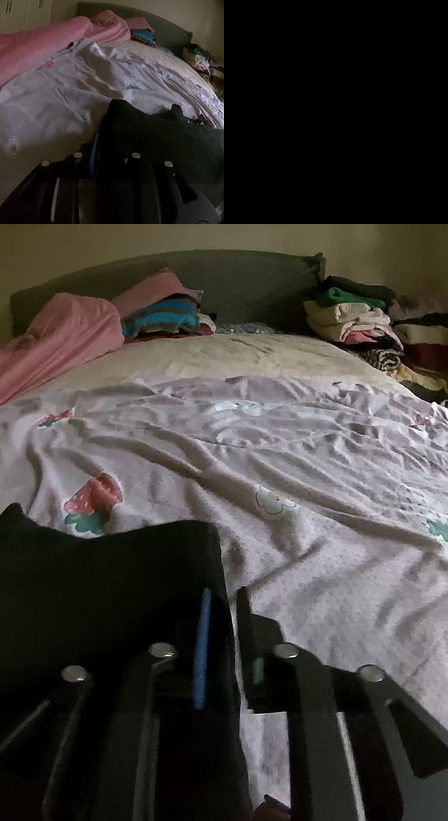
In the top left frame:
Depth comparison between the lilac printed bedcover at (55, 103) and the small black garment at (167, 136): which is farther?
the lilac printed bedcover
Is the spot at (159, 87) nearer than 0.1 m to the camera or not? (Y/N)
N
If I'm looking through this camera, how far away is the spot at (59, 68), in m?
around 0.273 m
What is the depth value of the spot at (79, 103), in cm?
around 16.6 cm
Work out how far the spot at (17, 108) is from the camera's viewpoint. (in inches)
around 5.4 in
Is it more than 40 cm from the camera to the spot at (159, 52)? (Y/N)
Y
